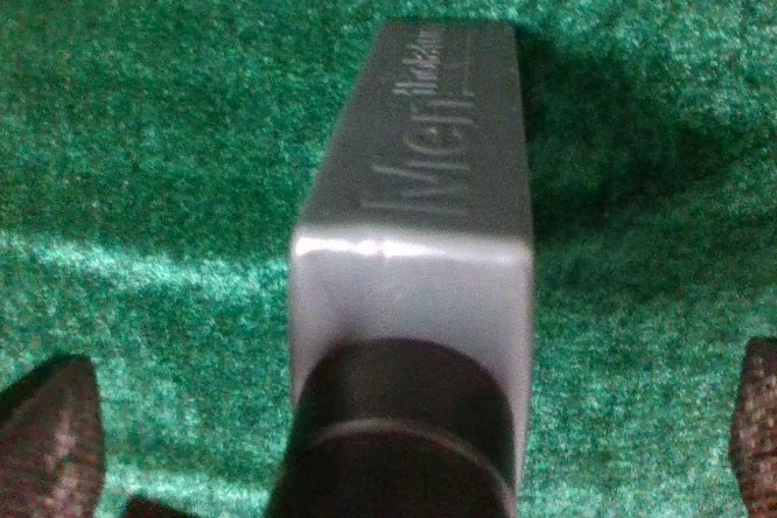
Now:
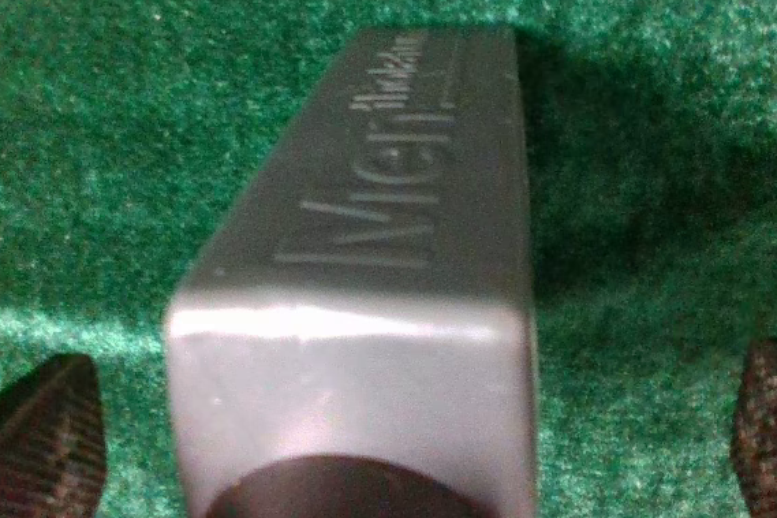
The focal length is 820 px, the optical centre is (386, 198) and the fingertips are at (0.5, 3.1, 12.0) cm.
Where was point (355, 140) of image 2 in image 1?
[403, 119]
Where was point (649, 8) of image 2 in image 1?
[623, 14]
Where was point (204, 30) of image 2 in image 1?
[255, 14]
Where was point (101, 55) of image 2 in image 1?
[167, 30]
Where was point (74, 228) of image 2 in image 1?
[132, 175]
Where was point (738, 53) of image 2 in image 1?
[691, 54]
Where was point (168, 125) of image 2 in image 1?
[219, 91]
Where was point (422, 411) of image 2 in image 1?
[463, 310]
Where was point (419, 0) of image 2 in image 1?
out of view
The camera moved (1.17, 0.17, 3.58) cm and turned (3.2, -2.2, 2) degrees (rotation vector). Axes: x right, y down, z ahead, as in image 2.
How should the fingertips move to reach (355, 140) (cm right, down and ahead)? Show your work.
Same point in image 1: (403, 119)
Lens distortion: small
Corrected for the turn = (403, 119) rotated by (-3.2, 2.2, -2) degrees = (432, 164)
Parallax in x = 432 - 355 = 77 px
Pixels from centre = 432 - 386 = 46 px
Depth = (focal length * move right - pixels from centre * move ahead) / parallax = (820 * 1.17 - 46 * 3.58) / 77 = (959.4 - 164.68) / 77 = 794.72 / 77 = 10.3 cm
Right of the camera = (x - centre x) * depth / focal length = (355 - 386) * 10.3 / 820 = -0.4 cm
Down from the camera = (y - centre y) * depth / focal length = (140 - 198) * 10.3 / 820 = -0.7 cm
Offset = (right, down, depth) - fingertips = (-0.4, -0.7, 10.3) - (0.5, 3.1, 12.0) = (-0.9, -3.8, -1.7) cm
Would the fingertips close on that exact spot? no
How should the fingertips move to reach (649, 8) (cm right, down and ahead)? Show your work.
Same point in image 1: (623, 14)
Lens distortion: small
Corrected for the turn = (623, 14) rotated by (-3.2, 2.2, -2) degrees = (649, 51)
Parallax in y = 51 - 8 = 43 px
Pixels from centre = 51 - 198 = -147 px
Depth = (focal length * move down - pixels from centre * move ahead) / parallax = (820 * 0.17 - (-147) * 3.58) / 43 = (139.4 - (-526.26)) / 43 = 665.66 / 43 = 15.5 cm
Right of the camera = (x - centre x) * depth / focal length = (649 - 386) * 15.5 / 820 = 5.0 cm
Down from the camera = (y - centre y) * depth / focal length = (8 - 198) * 15.5 / 820 = -3.6 cm
Offset = (right, down, depth) - fingertips = (5.0, -3.6, 15.5) - (0.5, 3.1, 12.0) = (4.5, -6.7, 3.5) cm
Would the fingertips close on that exact spot? no
